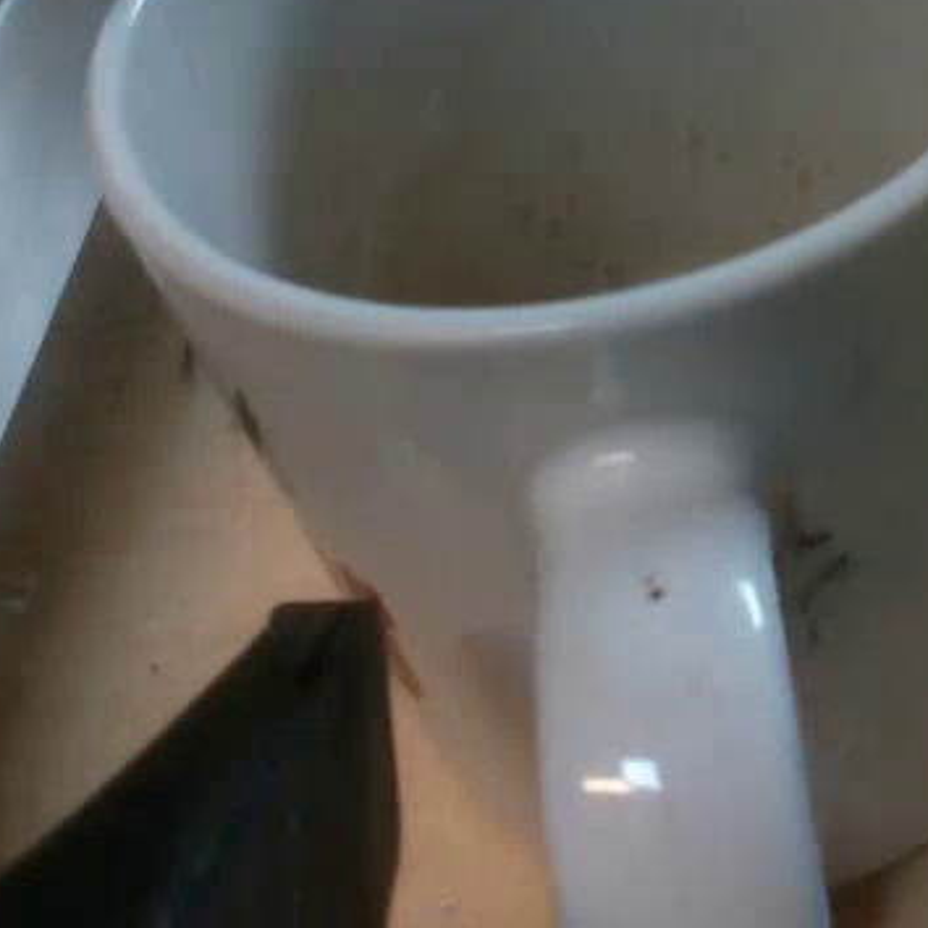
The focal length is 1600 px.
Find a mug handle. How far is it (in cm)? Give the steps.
Location: (680, 824)
Edges: (539, 705), (788, 667)
Size in the image = sqrt((788 - 539)^2 + (705 - 667)^2) = 252 px
Actual size: about 1.7 cm
Distance from the camera = focal length * actual size / size in the image = 1600 * 1.7 / 252 = 10.8 cm
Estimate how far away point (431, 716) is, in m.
0.17
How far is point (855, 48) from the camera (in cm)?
17.1
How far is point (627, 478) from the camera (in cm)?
11.3
